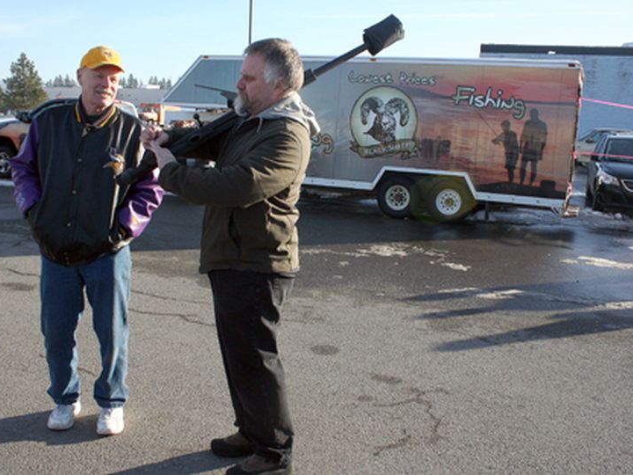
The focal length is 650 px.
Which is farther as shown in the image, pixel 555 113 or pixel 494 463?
pixel 555 113

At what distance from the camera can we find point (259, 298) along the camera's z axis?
112 inches

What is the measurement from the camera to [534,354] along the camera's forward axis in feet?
16.4

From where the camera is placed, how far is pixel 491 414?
3.89 meters

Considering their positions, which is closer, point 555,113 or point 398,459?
point 398,459

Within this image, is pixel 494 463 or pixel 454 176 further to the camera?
pixel 454 176

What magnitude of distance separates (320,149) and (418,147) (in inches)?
72.4

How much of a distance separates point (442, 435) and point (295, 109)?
200 cm

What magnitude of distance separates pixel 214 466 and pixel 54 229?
1412 millimetres

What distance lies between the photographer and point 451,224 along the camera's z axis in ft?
37.1

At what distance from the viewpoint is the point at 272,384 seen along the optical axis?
2955mm

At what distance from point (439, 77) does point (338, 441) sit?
28.7 ft

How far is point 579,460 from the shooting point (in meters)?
3.40

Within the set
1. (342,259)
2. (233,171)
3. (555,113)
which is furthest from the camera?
(555,113)

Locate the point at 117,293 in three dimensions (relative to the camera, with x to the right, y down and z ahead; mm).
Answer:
(-1023, 287, 3320)

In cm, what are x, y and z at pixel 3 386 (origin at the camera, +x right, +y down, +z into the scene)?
(-192, 91, 394)

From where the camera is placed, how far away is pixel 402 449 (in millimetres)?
3438

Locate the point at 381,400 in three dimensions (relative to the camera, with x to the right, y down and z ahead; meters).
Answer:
(0.40, 1.01, 4.02)

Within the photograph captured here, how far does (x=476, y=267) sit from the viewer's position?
8.01 metres

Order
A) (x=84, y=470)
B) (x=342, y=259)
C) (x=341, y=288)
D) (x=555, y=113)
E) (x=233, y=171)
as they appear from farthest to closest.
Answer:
(x=555, y=113), (x=342, y=259), (x=341, y=288), (x=84, y=470), (x=233, y=171)

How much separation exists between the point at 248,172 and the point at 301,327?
2933 mm

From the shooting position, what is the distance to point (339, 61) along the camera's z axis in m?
3.30

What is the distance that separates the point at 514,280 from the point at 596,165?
24.7 feet
